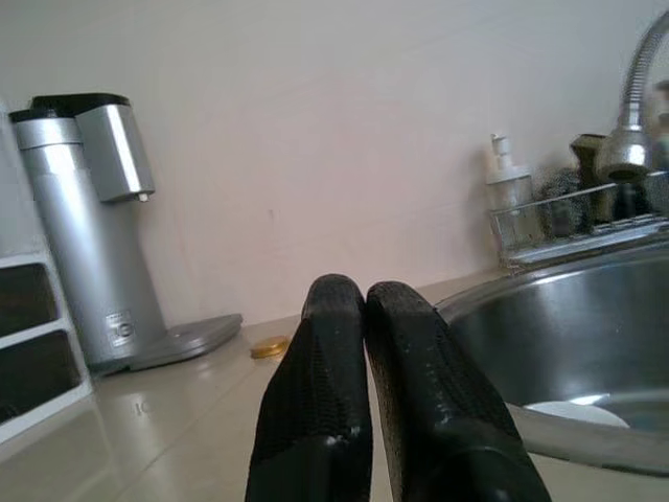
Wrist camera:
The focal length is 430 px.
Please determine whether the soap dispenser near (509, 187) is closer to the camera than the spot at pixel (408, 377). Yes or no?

no

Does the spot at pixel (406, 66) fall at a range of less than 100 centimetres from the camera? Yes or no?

yes

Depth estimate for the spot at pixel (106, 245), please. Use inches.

~23.7 inches

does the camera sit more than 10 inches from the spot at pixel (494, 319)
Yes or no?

yes

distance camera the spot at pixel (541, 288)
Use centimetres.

~49.9 centimetres

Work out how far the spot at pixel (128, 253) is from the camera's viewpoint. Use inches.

~25.1 inches

